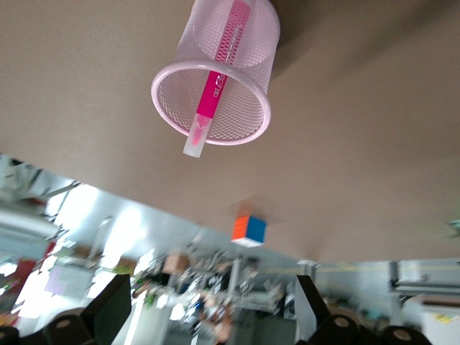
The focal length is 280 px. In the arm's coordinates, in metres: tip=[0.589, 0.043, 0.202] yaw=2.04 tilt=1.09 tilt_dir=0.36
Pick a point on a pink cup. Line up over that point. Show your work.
Pink cup: pixel (251, 43)
Where the gripper would land: (265, 36)
Error right in the image ≈ -0.004 m
Error up in the image ≈ 0.041 m (as if seen from straight overhead; perspective puts the point's pixel below the landing spot)
Image right, in the arm's axes = (cos(yaw), sin(yaw)) = (cos(2.04), sin(2.04)) = (-0.452, 0.892)
Image up, in the arm's axes = (-sin(yaw), cos(yaw)) = (-0.892, -0.452)
Move = error right · image right + error up · image up = -0.004 · (-0.452, 0.892) + 0.041 · (-0.892, -0.452) = (-0.035, -0.022) m
Goal = tip + move = (0.589, 0.043) + (-0.035, -0.022) = (0.554, 0.021) m
Length of the move = √((-0.035)² + (-0.022)²) = 0.041 m
Lined up already (within 0.02 m)? 0.041 ≥ 0.02, so no
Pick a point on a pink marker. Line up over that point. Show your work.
Pink marker: pixel (215, 96)
Where the gripper would land: (265, 36)
Error right in the image ≈ -0.029 m
Error up in the image ≈ -0.002 m
Image right, in the arm's axes = (cos(yaw), sin(yaw)) = (cos(2.04), sin(2.04)) = (-0.452, 0.892)
Image up, in the arm's axes = (-sin(yaw), cos(yaw)) = (-0.892, -0.452)
Move = error right · image right + error up · image up = -0.029 · (-0.452, 0.892) + (-0.002) · (-0.892, -0.452) = (0.015, -0.025) m
Goal = tip + move = (0.589, 0.043) + (0.015, -0.025) = (0.604, 0.018) m
Length of the move = √(0.015² + (-0.025)²) = 0.029 m
Lined up already (within 0.02 m)? 0.029 ≥ 0.02, so no
